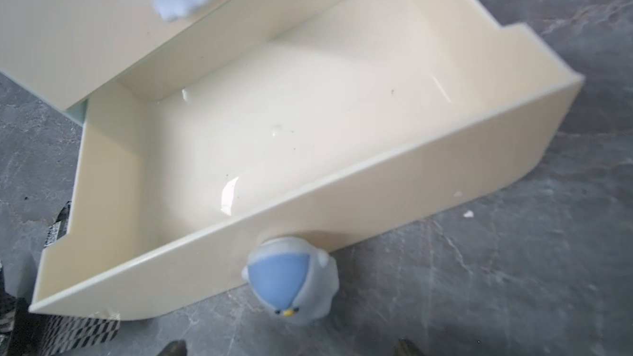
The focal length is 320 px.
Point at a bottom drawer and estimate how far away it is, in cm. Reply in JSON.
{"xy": [361, 105], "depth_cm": 15.1}
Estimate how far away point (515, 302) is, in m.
0.099
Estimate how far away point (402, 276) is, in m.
0.115
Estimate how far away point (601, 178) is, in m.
0.104
